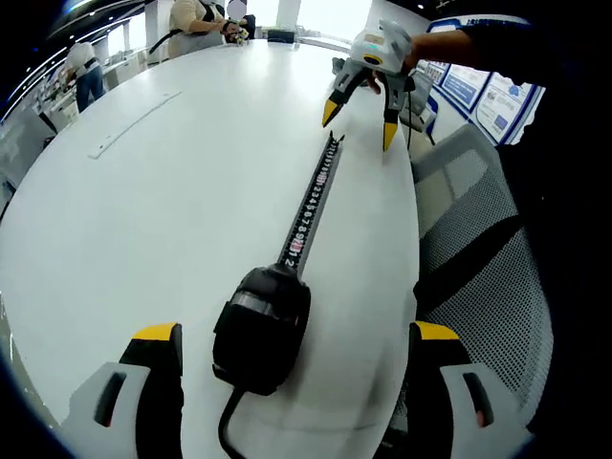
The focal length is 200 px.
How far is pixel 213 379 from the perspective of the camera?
5.16 inches

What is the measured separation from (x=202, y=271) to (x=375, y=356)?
196mm

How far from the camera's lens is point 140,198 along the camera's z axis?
20.4cm

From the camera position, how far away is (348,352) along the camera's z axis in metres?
0.169

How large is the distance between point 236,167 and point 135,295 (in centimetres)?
20.4

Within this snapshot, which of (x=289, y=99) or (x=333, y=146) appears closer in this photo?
(x=333, y=146)

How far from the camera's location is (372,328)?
7.29 inches

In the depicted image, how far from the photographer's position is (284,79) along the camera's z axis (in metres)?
0.481

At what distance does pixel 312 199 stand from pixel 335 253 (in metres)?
0.071

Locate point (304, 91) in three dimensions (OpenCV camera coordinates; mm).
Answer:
(7, -375, 444)

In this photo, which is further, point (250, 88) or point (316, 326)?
point (250, 88)

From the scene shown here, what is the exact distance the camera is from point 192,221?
0.205m

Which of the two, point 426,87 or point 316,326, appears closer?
point 316,326

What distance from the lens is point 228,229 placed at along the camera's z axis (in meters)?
0.209

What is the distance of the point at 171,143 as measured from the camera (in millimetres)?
264

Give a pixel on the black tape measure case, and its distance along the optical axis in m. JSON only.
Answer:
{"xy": [263, 328], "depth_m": 0.084}

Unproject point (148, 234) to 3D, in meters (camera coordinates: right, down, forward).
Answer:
(-0.176, 0.003, 0.185)

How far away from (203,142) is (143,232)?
0.174m
